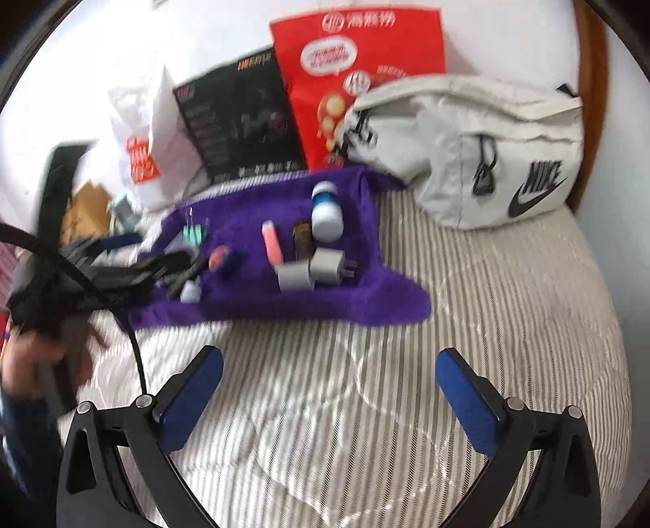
distance from the surface at (279, 184) to the surface at (508, 241) (inches)	13
the surface at (315, 78) or the surface at (468, 110) farther away	surface at (315, 78)
which nearer the surface at (450, 414) or the surface at (508, 241)	surface at (450, 414)
distance between the surface at (450, 414) and the surface at (468, 110) (inches)	11
the surface at (279, 184) depth (from camera) (inches)	14
the surface at (343, 145) compared to the surface at (410, 390), nearer	surface at (410, 390)
direct distance the surface at (343, 145)–the surface at (315, 78) (inches)	4
